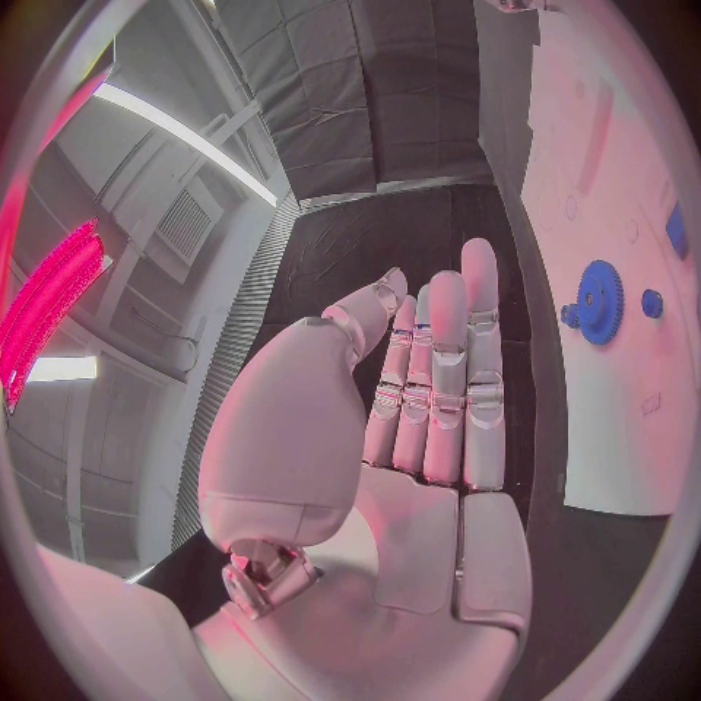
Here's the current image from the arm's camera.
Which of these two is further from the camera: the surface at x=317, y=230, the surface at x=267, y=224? The surface at x=267, y=224.
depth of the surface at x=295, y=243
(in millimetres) 1294 mm.
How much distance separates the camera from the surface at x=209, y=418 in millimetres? 1065 mm.
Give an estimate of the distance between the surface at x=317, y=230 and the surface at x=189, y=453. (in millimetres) 1553 mm.
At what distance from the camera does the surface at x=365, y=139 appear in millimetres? 910 mm.
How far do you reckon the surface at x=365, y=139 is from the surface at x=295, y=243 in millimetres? 725 mm.
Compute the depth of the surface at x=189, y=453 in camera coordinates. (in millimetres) 1034 mm.
